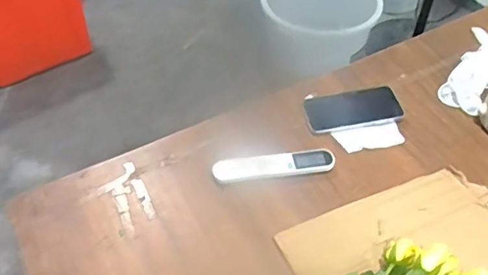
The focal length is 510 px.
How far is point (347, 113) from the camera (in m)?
0.835
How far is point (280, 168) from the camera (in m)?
0.737
